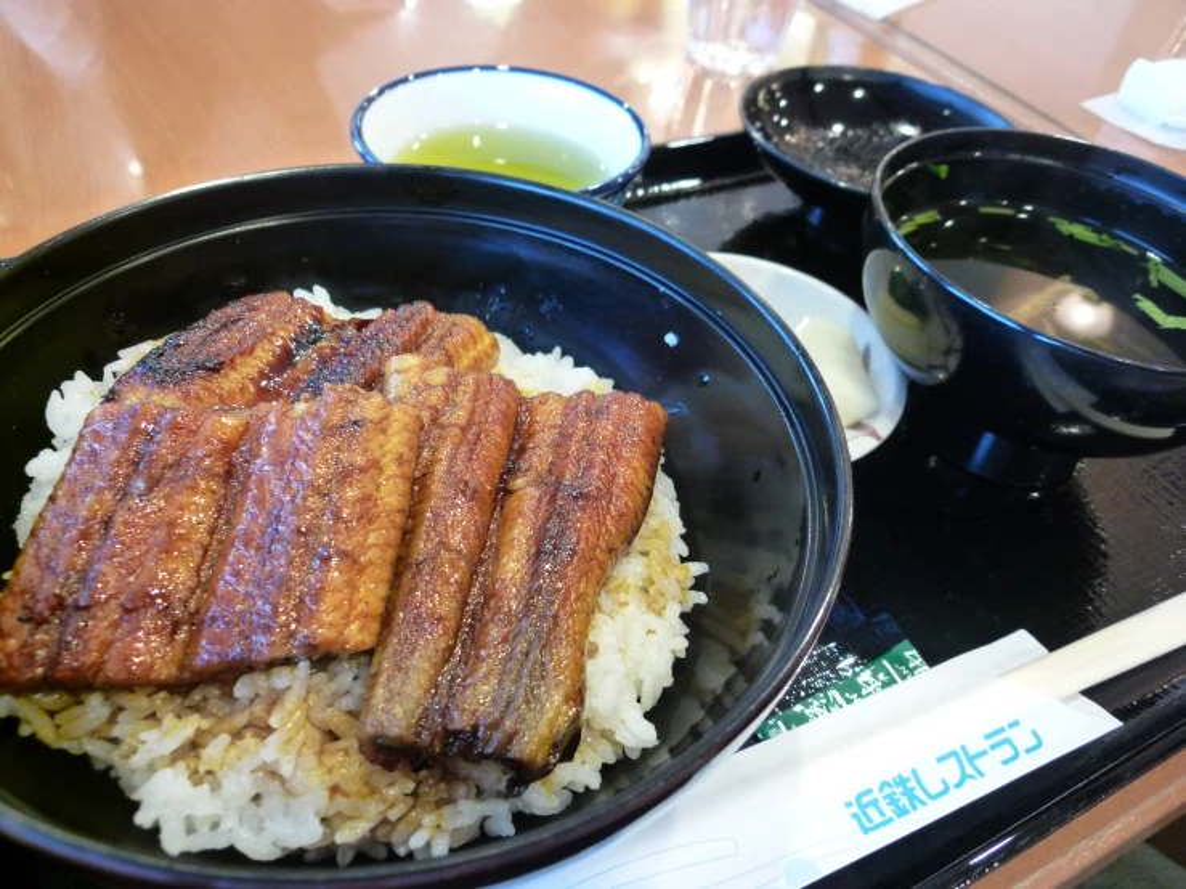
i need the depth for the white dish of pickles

28.6 centimeters

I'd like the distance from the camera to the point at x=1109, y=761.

22.0 centimeters

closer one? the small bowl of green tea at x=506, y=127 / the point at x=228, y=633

The point at x=228, y=633

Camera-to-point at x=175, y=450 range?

19.8 centimeters

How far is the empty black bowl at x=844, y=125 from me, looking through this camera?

36.5 centimeters

